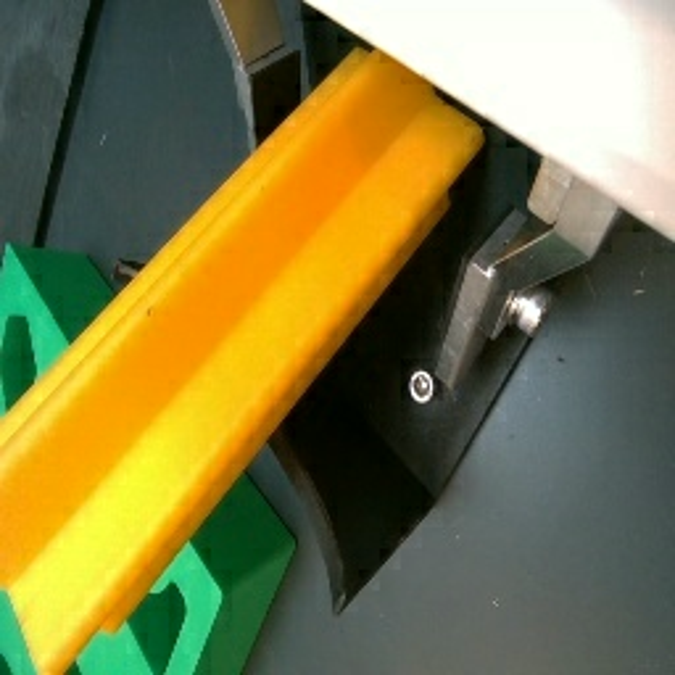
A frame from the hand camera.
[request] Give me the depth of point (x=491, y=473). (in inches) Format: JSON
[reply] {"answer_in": 6.1}
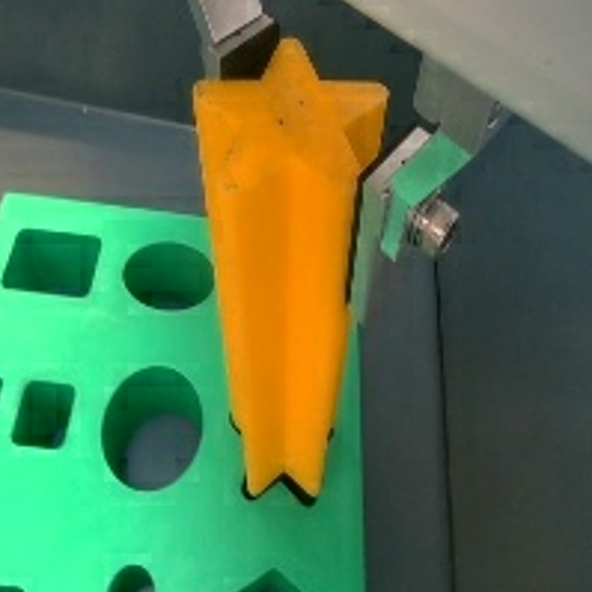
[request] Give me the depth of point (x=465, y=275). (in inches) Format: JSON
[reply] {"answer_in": 13.7}
